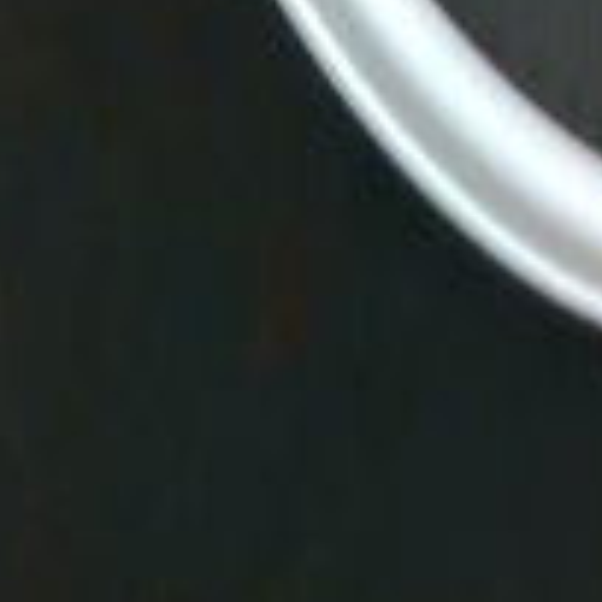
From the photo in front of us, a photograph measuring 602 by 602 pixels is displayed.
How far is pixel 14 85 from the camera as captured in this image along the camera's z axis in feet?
0.99

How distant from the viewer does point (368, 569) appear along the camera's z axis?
31.1cm

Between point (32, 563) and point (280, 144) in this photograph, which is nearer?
point (32, 563)

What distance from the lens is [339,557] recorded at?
309 mm

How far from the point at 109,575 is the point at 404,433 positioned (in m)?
0.07

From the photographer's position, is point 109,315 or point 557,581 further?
point 557,581

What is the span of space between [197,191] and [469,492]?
0.07m

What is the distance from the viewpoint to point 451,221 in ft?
1.06

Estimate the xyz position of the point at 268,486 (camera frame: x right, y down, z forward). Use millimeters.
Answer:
(-7, 26, 307)

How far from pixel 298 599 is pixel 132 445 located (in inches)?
1.63

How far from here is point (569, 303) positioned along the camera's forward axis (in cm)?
32.0

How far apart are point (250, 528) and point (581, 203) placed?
83mm

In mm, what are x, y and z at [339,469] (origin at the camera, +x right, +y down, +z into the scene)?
(8, 24, 311)

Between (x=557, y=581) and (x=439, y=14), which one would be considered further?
(x=557, y=581)

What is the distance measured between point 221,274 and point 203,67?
0.03 meters

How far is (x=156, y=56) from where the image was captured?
31.0cm

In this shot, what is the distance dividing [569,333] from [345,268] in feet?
0.17

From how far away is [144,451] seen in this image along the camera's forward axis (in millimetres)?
300

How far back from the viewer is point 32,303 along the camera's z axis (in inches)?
11.70

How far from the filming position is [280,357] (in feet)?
1.02

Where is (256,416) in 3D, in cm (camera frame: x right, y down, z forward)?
(-0.9, 1.6, 30.8)
